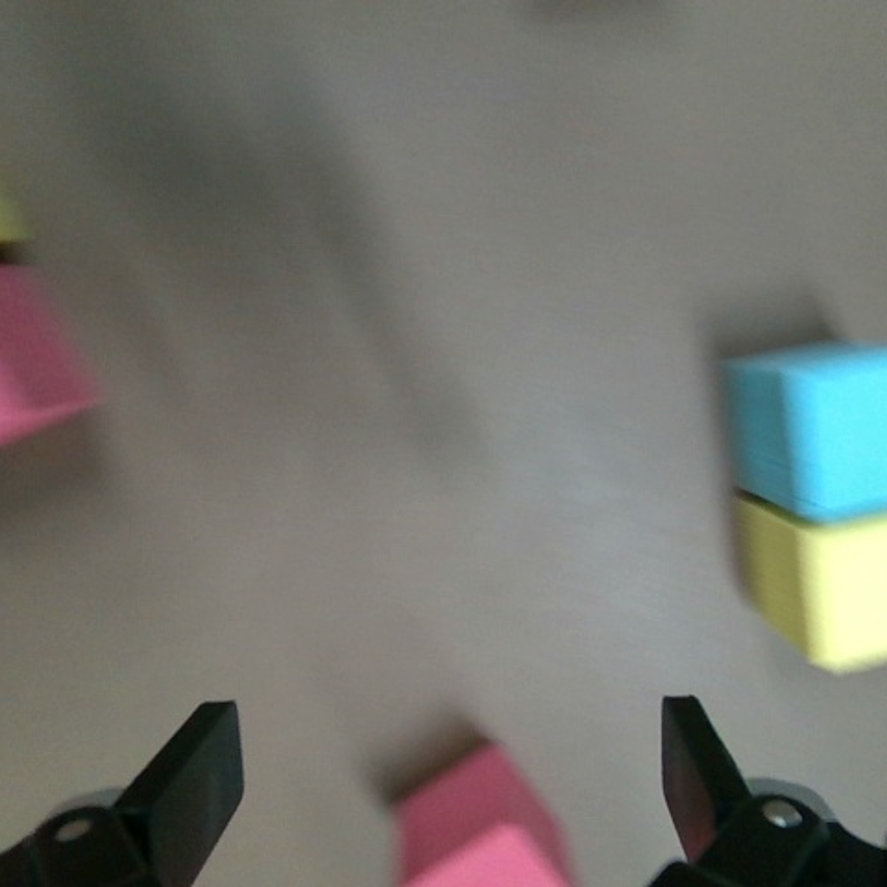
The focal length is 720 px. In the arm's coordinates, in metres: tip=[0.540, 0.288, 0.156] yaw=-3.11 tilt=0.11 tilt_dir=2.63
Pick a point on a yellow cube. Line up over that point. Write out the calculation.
Yellow cube: pixel (867, 592)
Where the gripper would land: (437, 519)
Error right in the picture ≈ 0.171 m
Error up in the picture ≈ -0.022 m
Picture right, in the arm's axes = (cos(yaw), sin(yaw)) = (cos(-3.11), sin(-3.11)) = (-1.000, -0.032)
Picture up, in the arm's axes = (-sin(yaw), cos(yaw)) = (0.032, -1.000)
Move = error right × picture right + error up × picture up = 0.171 × (-1.000, -0.032) + (-0.022) × (0.032, -1.000) = (-0.172, 0.017) m
New position = tip + move = (0.540, 0.288) + (-0.172, 0.017) = (0.368, 0.305) m
Distance to move = √((-0.172)² + 0.017²) = 0.173 m
Already lined up (within 0.02 m)? 0.173 ≥ 0.02, so no
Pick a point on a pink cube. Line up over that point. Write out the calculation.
Pink cube: pixel (477, 826)
Where the gripper would land: (437, 519)
Error right in the picture ≈ 0.012 m
Error up in the picture ≈ -0.117 m
Picture right, in the arm's axes = (cos(yaw), sin(yaw)) = (cos(-3.11), sin(-3.11)) = (-1.000, -0.032)
Picture up, in the arm's axes = (-sin(yaw), cos(yaw)) = (0.032, -1.000)
Move = error right × picture right + error up × picture up = 0.012 × (-1.000, -0.032) + (-0.117) × (0.032, -1.000) = (-0.016, 0.117) m
New position = tip + move = (0.540, 0.288) + (-0.016, 0.117) = (0.524, 0.405) m
Distance to move = √((-0.016)² + 0.117²) = 0.118 m
Already lined up (within 0.02 m)? 0.118 ≥ 0.02, so no
